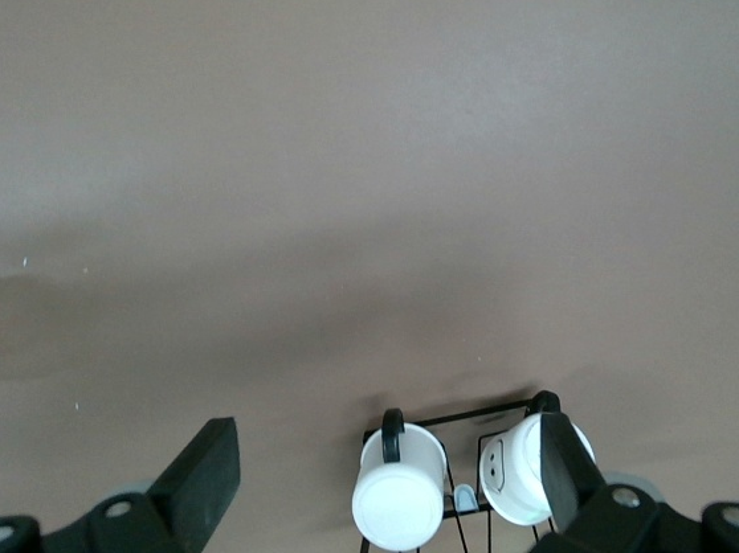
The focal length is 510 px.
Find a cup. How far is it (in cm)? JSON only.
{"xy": [399, 492], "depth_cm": 47.8}
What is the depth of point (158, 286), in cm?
60.1
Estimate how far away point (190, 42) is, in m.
0.55
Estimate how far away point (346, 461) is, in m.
0.64
